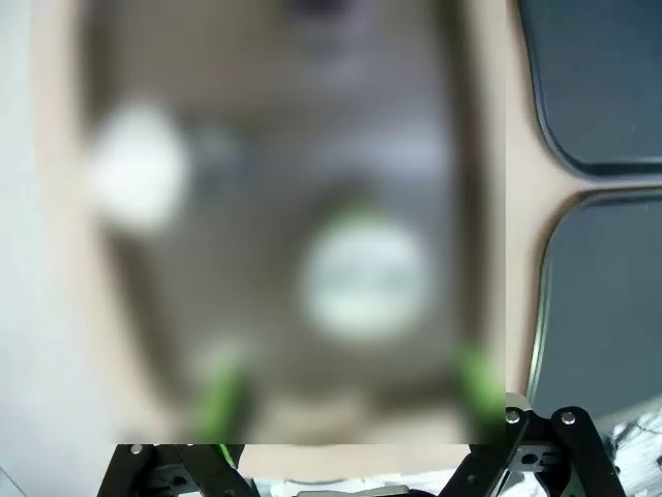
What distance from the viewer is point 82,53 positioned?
0.752 ft

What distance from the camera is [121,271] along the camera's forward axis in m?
0.28

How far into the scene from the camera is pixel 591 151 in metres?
0.24

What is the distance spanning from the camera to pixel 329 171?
255 mm

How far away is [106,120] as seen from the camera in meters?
0.25

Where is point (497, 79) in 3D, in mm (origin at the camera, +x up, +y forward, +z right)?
(125, 231, 119)

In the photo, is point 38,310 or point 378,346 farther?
point 38,310

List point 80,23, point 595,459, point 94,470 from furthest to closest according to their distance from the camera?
point 94,470, point 80,23, point 595,459

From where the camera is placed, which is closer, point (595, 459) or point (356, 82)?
point (595, 459)

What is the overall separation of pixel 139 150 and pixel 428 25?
23.2 cm

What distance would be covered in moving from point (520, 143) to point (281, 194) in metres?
0.18

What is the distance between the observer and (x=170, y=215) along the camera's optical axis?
10.62 inches

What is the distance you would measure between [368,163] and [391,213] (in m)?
0.04

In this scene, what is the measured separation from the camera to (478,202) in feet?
0.84

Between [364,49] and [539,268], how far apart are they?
213 millimetres

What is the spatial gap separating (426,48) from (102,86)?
24.9 cm

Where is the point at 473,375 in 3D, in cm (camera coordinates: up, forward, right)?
(-4.2, 11.8, 4.9)

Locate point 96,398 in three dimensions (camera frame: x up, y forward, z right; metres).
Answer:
(-0.162, 0.343, -0.264)

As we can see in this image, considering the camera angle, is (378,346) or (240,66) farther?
(378,346)

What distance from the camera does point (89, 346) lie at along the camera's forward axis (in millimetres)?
320

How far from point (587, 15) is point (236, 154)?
29.9 cm

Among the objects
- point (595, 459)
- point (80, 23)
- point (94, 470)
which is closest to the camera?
point (595, 459)

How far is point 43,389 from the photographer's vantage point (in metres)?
0.35
